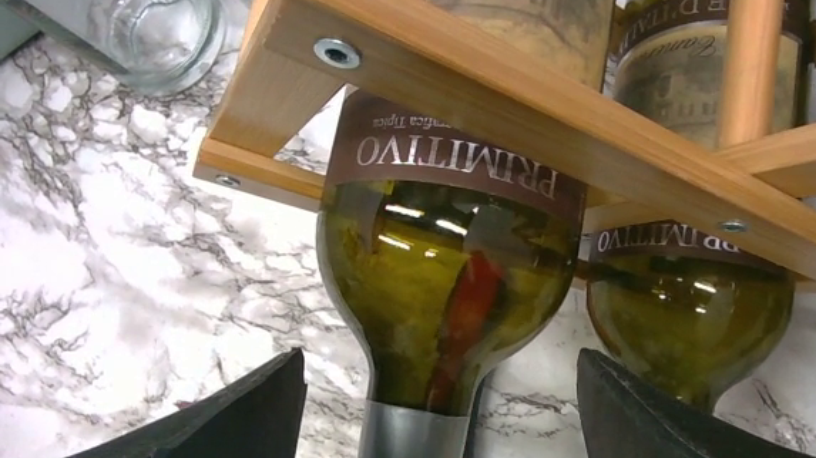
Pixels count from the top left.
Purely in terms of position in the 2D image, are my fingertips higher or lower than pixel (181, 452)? Higher
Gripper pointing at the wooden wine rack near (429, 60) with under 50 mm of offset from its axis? No
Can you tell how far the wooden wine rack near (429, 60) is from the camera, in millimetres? 88 mm
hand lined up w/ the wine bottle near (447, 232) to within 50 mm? Yes
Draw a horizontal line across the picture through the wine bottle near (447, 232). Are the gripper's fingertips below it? Yes
